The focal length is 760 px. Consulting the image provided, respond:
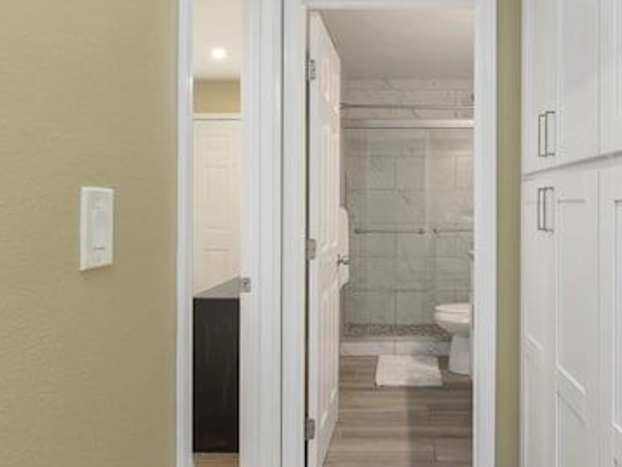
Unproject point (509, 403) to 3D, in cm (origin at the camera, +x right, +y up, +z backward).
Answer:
(78, -66, -286)

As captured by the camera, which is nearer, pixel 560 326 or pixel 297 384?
pixel 560 326

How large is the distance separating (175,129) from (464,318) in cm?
386

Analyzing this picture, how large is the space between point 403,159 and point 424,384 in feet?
7.51

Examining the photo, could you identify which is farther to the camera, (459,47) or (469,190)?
(469,190)

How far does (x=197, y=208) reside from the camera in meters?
6.88

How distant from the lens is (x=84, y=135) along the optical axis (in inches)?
46.8

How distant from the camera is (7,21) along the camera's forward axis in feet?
3.23

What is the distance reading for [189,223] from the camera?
169cm

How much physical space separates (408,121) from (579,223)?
177 inches

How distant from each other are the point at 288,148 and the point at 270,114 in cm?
15

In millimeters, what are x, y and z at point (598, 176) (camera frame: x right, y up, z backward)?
(668, 133, -1707)

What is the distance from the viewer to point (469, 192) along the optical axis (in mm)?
6432

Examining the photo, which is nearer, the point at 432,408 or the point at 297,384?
the point at 297,384

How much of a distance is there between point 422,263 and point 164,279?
5.10 meters

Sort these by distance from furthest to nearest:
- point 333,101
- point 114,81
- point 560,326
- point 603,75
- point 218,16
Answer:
point 218,16, point 333,101, point 560,326, point 603,75, point 114,81

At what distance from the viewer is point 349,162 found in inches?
257

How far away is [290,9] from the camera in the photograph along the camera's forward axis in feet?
9.55

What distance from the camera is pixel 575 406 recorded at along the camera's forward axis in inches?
73.8

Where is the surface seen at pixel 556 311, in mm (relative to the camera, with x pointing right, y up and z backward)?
(719, -226, -2144)

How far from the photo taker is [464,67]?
574cm

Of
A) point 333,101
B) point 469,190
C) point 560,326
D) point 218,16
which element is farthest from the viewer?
point 469,190

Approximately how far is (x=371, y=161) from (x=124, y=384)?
5.30 meters
